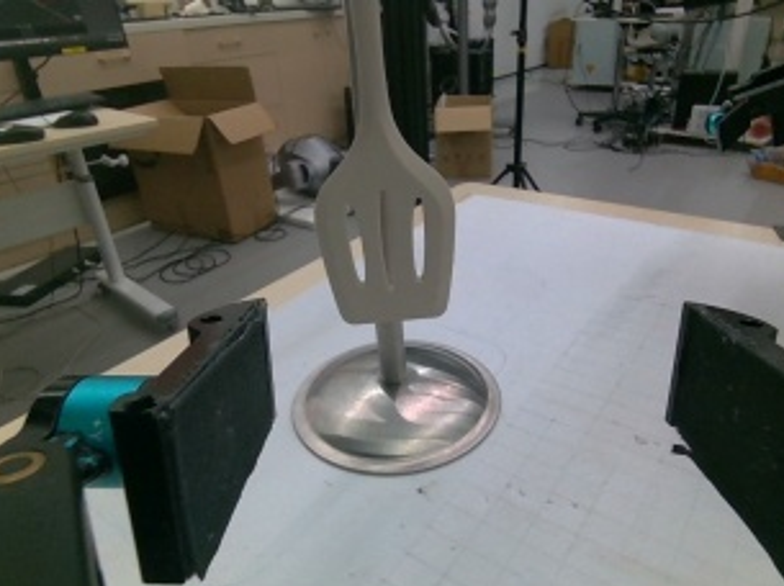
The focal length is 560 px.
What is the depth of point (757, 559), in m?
0.282
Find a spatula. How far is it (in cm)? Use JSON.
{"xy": [384, 186], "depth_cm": 30.7}
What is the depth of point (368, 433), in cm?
37.1
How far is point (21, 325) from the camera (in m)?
1.831
